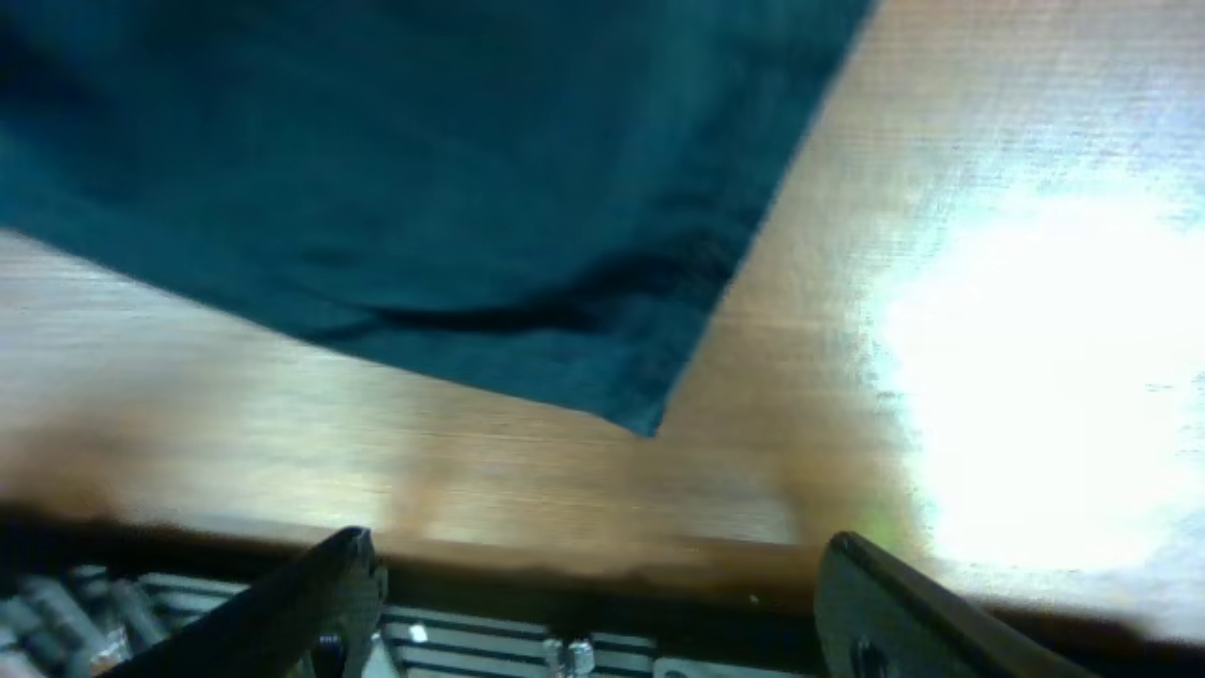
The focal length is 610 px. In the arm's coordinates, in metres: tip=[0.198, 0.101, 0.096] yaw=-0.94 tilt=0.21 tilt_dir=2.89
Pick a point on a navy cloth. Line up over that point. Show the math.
Navy cloth: at (454, 181)
Spot straight below the gripper: (655, 272)
Offset right in the image ≈ -0.059 m
Offset up in the image ≈ 0.024 m
Image right, in the arm's axes = (cos(yaw), sin(yaw)) = (cos(-0.94), sin(-0.94)) = (0.590, -0.808)
Image up, in the arm's axes = (-sin(yaw), cos(yaw)) = (0.808, 0.590)
Move = offset right × image right + offset up × image up = -0.059 × (0.590, -0.808) + 0.024 × (0.808, 0.590) = (-0.015, 0.062) m
New position = tip + move = (0.198, 0.101) + (-0.015, 0.062) = (0.183, 0.163) m
Distance to move = √((-0.015)² + 0.062²) = 0.064 m
Lined up before the move (within 0.02 m)? 0.064 ≥ 0.02, so no
